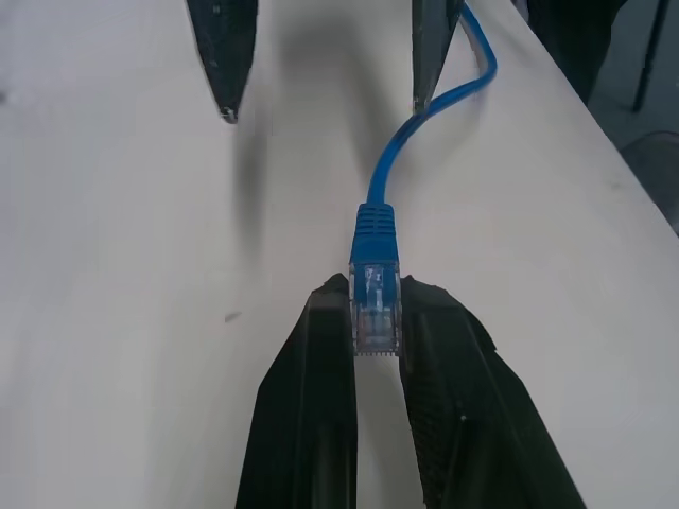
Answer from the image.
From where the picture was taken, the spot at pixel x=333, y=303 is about 0.082 metres away.
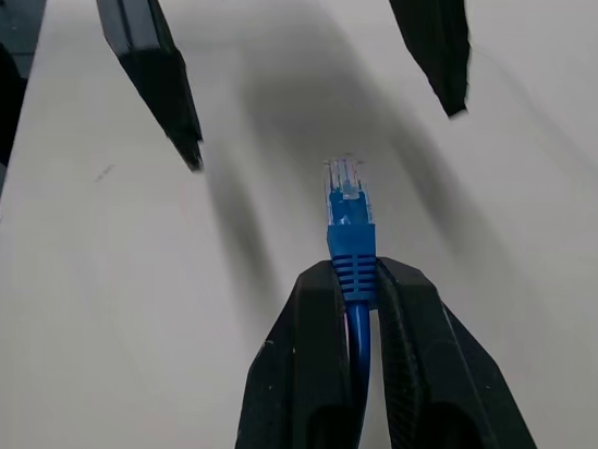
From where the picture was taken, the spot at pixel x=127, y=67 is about 0.112 metres away.
